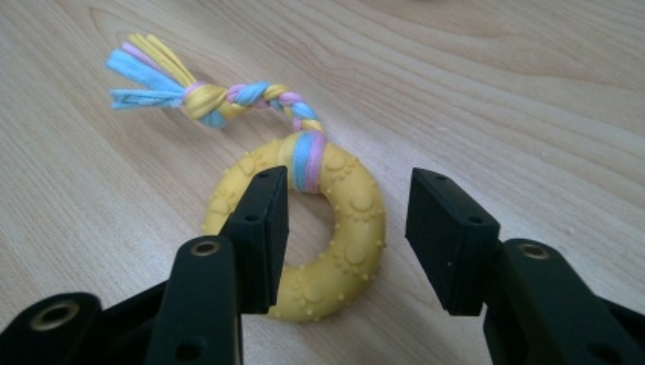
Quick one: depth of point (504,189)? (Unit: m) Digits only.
0.137
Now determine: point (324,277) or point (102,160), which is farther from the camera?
point (102,160)
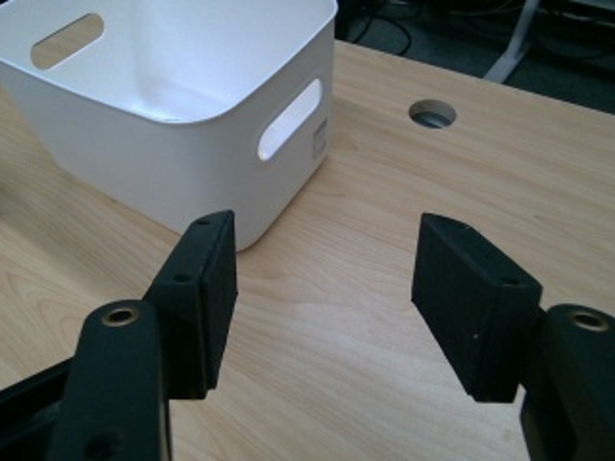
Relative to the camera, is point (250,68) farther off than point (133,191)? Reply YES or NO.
YES
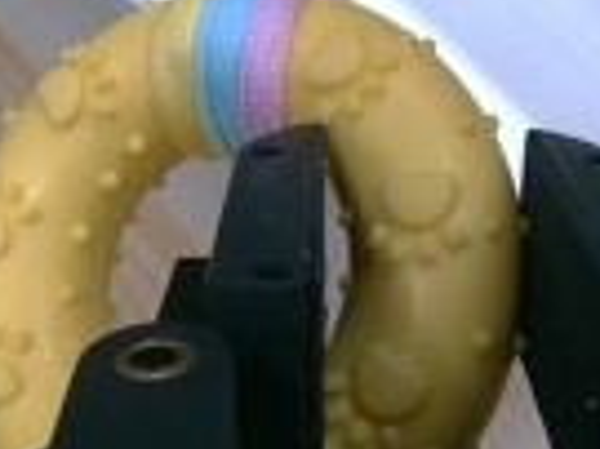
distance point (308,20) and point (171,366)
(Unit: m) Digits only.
0.057
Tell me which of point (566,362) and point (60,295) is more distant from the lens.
point (60,295)
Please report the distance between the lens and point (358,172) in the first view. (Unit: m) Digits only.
0.122
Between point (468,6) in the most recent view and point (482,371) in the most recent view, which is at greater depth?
point (468,6) in the most recent view
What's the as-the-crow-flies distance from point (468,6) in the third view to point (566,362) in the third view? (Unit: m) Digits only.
0.299
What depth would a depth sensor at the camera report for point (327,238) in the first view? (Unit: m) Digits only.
0.135
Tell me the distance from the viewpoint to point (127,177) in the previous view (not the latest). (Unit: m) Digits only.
0.320
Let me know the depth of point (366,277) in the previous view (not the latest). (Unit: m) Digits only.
0.335
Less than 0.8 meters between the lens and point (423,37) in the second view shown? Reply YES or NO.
NO
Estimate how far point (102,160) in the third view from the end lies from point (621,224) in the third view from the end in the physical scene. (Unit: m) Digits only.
0.227
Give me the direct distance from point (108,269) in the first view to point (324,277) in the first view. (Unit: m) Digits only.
0.095
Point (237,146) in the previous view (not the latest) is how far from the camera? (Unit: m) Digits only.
0.259
